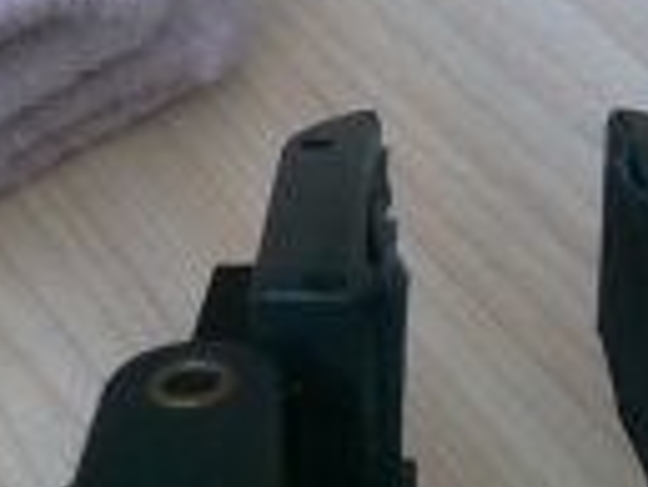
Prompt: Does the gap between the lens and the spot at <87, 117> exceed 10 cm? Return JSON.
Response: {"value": true}

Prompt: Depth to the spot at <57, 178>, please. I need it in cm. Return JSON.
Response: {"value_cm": 16.3}

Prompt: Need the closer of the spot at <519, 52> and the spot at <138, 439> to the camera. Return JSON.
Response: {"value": "spot at <138, 439>"}

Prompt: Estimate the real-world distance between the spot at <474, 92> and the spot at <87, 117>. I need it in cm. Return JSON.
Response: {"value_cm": 5.7}

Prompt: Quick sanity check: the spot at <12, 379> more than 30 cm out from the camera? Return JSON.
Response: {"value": false}

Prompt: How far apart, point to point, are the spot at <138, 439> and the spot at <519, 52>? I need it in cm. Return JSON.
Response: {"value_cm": 11.1}

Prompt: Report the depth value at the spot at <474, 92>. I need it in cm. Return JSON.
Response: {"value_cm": 16.1}

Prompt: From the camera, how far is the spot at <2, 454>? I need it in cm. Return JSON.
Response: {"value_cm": 15.8}

